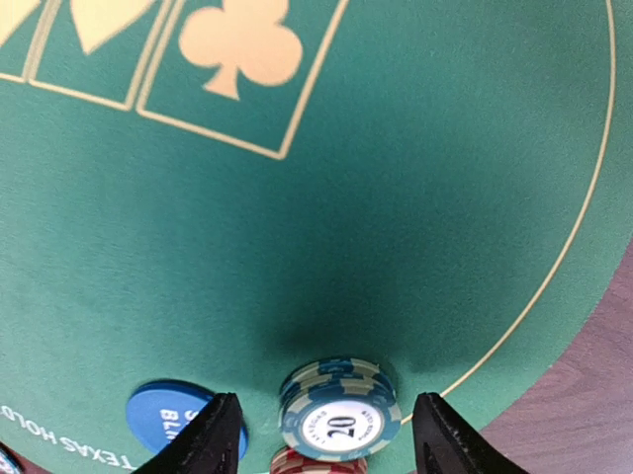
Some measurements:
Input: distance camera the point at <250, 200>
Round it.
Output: Approximately 3 inches.
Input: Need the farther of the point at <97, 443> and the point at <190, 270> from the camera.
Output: The point at <97, 443> is further away.
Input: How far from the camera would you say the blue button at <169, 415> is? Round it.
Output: It's 4 inches away.
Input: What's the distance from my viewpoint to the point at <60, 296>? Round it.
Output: I'd estimate 4 inches.
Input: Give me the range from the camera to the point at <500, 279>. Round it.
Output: Looks like 4 inches.
